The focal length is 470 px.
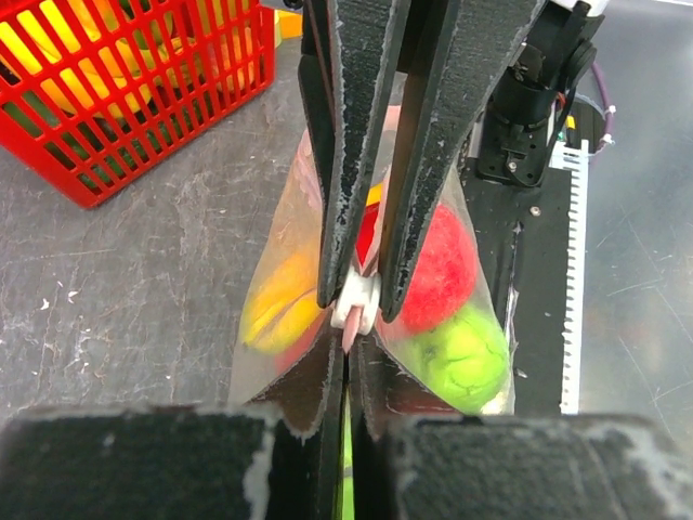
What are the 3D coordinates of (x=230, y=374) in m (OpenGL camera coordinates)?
(-0.100, -0.099, -0.405)

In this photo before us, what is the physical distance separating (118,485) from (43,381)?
0.454m

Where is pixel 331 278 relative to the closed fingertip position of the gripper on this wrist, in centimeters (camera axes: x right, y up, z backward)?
(-0.4, 1.5, 4.1)

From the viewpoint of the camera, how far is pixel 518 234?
0.463 meters

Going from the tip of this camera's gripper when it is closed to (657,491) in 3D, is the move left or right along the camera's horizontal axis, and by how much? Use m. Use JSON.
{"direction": "right", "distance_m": 0.020}

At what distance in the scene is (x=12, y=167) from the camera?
1.648ft

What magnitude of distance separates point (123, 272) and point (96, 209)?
8.2 cm

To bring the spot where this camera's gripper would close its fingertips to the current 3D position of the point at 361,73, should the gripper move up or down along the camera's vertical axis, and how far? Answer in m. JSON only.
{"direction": "up", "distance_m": 0.055}

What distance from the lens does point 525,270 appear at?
44.5cm

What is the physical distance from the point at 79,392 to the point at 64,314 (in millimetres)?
77

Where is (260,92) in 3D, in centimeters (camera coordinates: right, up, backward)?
(-10.1, 19.6, -54.8)

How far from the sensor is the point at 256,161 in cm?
50.5

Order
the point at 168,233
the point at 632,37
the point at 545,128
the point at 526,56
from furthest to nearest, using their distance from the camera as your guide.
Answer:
1. the point at 632,37
2. the point at 545,128
3. the point at 168,233
4. the point at 526,56

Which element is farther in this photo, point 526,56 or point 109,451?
point 526,56

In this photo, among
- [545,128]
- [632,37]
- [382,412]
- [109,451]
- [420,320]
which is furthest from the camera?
[632,37]

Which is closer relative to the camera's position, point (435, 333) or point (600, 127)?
point (435, 333)

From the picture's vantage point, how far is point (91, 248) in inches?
18.07

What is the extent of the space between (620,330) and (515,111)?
24.3 cm

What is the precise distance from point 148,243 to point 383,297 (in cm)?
40.5

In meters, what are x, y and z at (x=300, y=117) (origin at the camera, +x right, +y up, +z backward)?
(-0.052, 0.161, -0.531)

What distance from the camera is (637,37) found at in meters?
0.588

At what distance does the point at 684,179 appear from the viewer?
491mm

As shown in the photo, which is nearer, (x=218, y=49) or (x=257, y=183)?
(x=218, y=49)

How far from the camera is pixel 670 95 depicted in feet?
1.784

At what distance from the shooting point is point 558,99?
0.507m

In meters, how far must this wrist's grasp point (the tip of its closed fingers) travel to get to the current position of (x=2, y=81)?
0.319

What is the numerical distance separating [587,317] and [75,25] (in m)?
0.474
